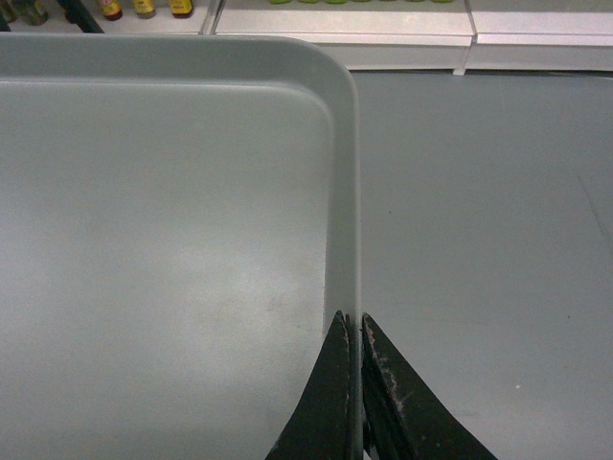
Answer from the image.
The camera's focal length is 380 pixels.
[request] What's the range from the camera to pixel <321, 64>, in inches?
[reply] 5.5 in.
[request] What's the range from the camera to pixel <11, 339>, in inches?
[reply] 4.1 in.
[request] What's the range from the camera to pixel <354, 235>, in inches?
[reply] 4.1 in.
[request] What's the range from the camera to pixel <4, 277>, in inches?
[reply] 4.5 in.
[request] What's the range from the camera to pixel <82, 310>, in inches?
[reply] 4.3 in.
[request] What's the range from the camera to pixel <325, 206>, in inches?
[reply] 5.0 in.
